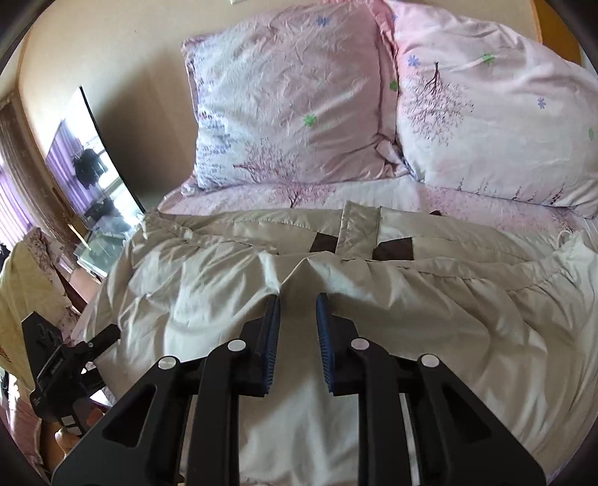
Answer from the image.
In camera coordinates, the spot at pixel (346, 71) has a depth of 30 cm.
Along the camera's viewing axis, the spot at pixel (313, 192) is 41 cm out.
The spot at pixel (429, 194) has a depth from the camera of 33 cm.
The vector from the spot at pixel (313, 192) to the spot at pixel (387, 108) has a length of 21 cm.
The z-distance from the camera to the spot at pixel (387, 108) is 34 cm.
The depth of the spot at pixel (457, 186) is 31 cm.
